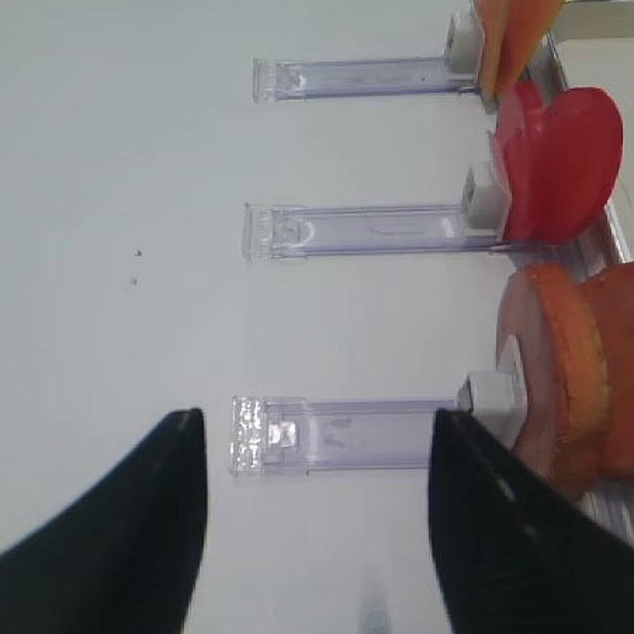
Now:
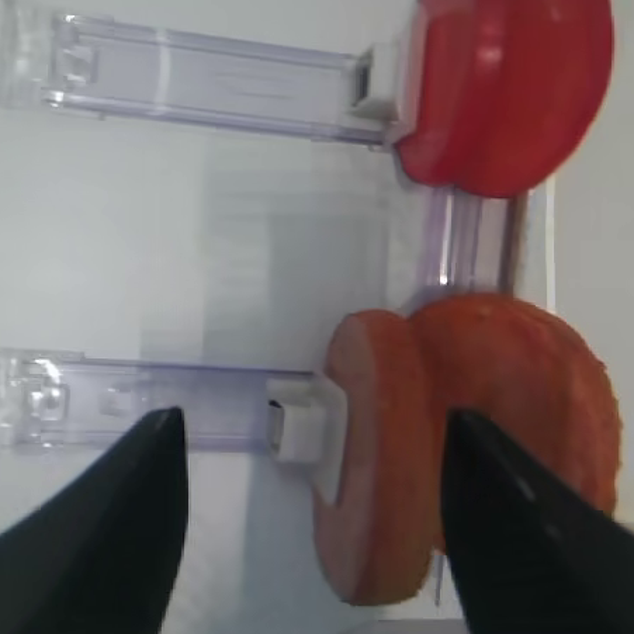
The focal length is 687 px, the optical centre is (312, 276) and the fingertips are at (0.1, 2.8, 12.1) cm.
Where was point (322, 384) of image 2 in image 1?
[497, 365]
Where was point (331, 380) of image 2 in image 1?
[504, 342]
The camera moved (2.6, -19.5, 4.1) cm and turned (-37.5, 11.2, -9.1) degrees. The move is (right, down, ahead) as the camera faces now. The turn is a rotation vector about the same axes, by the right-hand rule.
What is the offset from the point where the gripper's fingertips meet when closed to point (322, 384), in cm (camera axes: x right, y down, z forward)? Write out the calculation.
Same point in image 1: (497, 365)
Lens distortion: small
Without the rotation = (497, 365) rotated by (37.5, -11.2, 9.1) degrees = (390, -94)
Parallax in y = -94 − 384 = -478 px
Pixels from centre = -94 − 276 = -370 px
Depth = (focal length × move down − pixels from centre × move ahead) ÷ parallax = (687 × (-19.5) − (-370) × 4.1) ÷ (-478) = (-13396.5 − (-1517)) ÷ (-478) = -11879.5 ÷ (-478) = 24.9 cm
Right of the camera = (x − centre x) × depth ÷ focal length = (322 − 312) × 24.9 ÷ 687 = 0.4 cm
Down from the camera = (y − centre y) × depth ÷ focal length = (384 − 276) × 24.9 ÷ 687 = 3.9 cm
From the fingertips = (right, down, depth) − fingertips = (0.4, 3.9, 24.9) − (0.1, 2.8, 12.1) = (0.3, 1.1, 12.8) cm
Between the fingers? no
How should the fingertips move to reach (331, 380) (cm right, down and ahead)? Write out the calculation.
Same point in image 1: (504, 342)
Lens distortion: small
Without the rotation = (504, 342) rotated by (37.5, -11.2, 9.1) degrees = (405, -121)
Parallax in y = -121 − 380 = -501 px
Pixels from centre = -121 − 276 = -397 px
Depth = (focal length × move down − pixels from centre × move ahead) ÷ parallax = (687 × (-19.5) − (-397) × 4.1) ÷ (-501) = (-13396.5 − (-1627.7)) ÷ (-501) = -11768.8 ÷ (-501) = 23.5 cm
Right of the camera = (x − centre x) × depth ÷ focal length = (331 − 312) × 23.5 ÷ 687 = 0.6 cm
Down from the camera = (y − centre y) × depth ÷ focal length = (380 − 276) × 23.5 ÷ 687 = 3.6 cm
From the fingertips = (right, down, depth) − fingertips = (0.6, 3.6, 23.5) − (0.1, 2.8, 12.1) = (0.5, 0.8, 11.4) cm
Between the fingers? no
